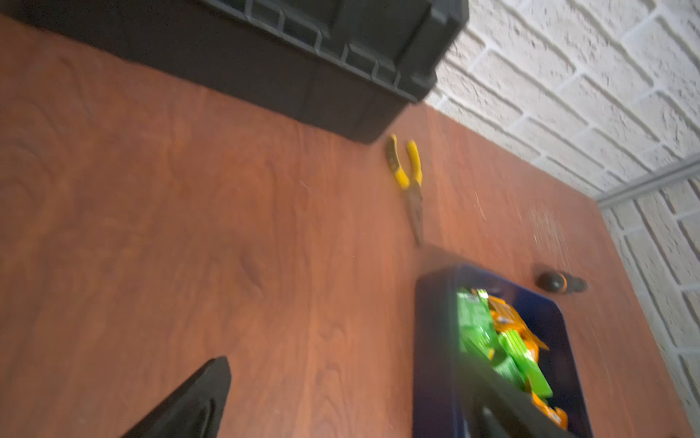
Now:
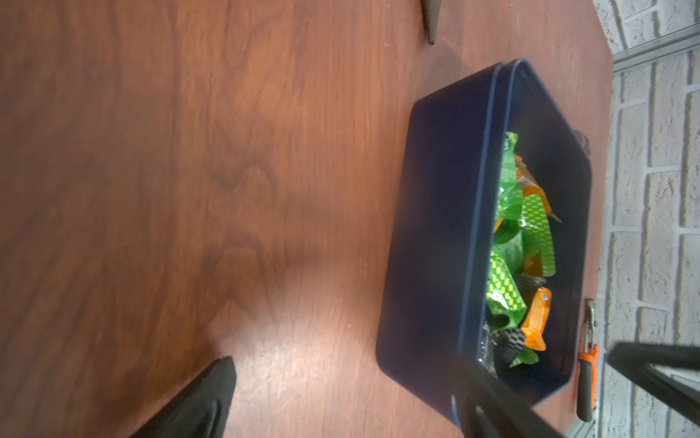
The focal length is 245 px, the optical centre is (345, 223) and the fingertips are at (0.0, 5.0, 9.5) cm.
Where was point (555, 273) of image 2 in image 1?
[553, 395]
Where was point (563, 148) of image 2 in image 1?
[528, 298]
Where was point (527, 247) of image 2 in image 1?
[522, 370]
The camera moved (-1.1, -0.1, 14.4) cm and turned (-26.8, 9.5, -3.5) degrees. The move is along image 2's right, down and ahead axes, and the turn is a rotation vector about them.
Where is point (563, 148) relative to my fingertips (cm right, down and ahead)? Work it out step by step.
In image 1: (528, 298)
Lens distortion: small
Corrected for the turn = (528, 298) rotated by (26.8, -9.5, 3.5) degrees = (465, 188)
Parallax in x = 465 - 563 = -98 px
Pixels from centre = 465 - 345 = 120 px
Depth = (focal length × move right - pixels from centre × move ahead) / parallax = (245 × (-1.1) - 120 × 14.4) / (-98) = (-269.5 - 1728) / (-98) = -1997.5 / (-98) = 20.4 cm
Right of the camera ≈ 18.2 cm
Down from the camera ≈ -5.9 cm
Offset = (right, down, depth) - fingertips = (18.2, -5.9, 20.4) - (0.0, 5.0, 9.5) = (18.2, -10.9, 10.9) cm
Would the fingertips close on that exact spot? no
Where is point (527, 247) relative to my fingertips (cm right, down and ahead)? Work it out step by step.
In image 1: (522, 370)
Lens distortion: small
Corrected for the turn = (522, 370) rotated by (26.8, -9.5, 3.5) degrees = (443, 242)
Parallax in x = 443 - 527 = -84 px
Pixels from centre = 443 - 345 = 98 px
Depth = (focal length × move right - pixels from centre × move ahead) / parallax = (245 × (-1.1) - 98 × 14.4) / (-84) = (-269.5 - 1411.2) / (-84) = -1680.7 / (-84) = 20.0 cm
Right of the camera ≈ 14.9 cm
Down from the camera ≈ 1.8 cm
Offset = (right, down, depth) - fingertips = (14.9, 1.8, 20.0) - (0.0, 5.0, 9.5) = (14.9, -3.2, 10.5) cm
Would the fingertips close on that exact spot? no
